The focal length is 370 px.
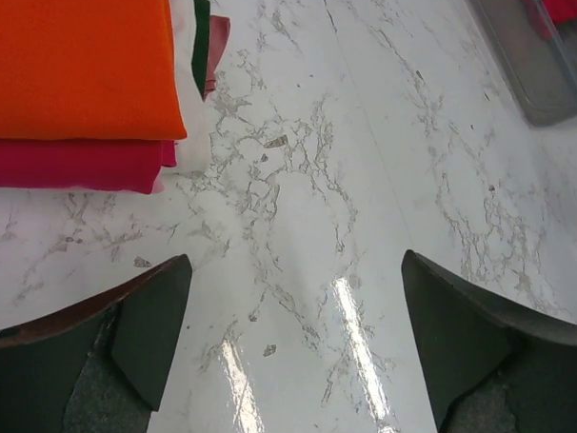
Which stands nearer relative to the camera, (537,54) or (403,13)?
(403,13)

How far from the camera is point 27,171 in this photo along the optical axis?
0.165m

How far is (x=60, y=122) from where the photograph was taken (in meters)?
0.151

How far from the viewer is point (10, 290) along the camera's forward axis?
0.679ft

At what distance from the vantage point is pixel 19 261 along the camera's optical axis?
213 millimetres

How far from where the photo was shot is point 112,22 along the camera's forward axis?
0.505ft

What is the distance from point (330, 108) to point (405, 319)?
20.7cm

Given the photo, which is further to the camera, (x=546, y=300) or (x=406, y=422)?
(x=546, y=300)

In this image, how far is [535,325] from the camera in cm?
7.7

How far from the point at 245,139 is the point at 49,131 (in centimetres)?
16.8

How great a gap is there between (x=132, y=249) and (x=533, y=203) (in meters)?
0.480

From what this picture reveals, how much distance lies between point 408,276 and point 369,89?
11.96 inches

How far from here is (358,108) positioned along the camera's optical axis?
0.380 metres

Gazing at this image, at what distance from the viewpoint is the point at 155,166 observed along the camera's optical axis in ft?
0.582

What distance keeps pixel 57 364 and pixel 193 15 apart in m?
0.281

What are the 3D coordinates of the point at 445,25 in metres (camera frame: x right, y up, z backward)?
(0.222, 0.272, -0.520)

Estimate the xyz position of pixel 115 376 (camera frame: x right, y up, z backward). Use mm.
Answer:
(-41, -38, -90)

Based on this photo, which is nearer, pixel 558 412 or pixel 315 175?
pixel 558 412

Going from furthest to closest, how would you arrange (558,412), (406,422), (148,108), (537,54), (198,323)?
1. (537,54)
2. (406,422)
3. (198,323)
4. (148,108)
5. (558,412)

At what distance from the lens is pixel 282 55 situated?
1.170 feet

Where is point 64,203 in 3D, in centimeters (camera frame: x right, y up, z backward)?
(-13.9, 0.8, -23.3)

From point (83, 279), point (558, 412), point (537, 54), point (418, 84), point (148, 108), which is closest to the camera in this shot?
point (558, 412)

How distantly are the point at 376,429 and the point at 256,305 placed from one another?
131mm
